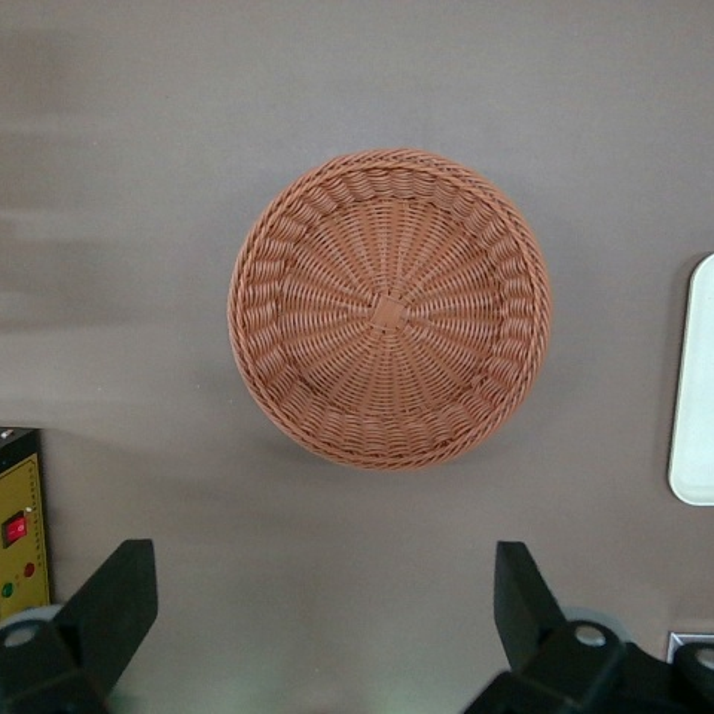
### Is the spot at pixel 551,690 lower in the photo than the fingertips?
Yes.

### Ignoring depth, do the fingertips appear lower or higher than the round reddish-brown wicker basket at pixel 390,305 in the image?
The fingertips are lower in the image.

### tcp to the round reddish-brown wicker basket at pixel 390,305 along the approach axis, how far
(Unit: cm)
That'd be 41.6 cm.

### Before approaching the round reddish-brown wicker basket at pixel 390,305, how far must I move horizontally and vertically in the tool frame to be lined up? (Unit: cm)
To center the round reddish-brown wicker basket at pixel 390,305 on the tool axis, the gripper moves 3.2 cm right and 4.2 cm up.

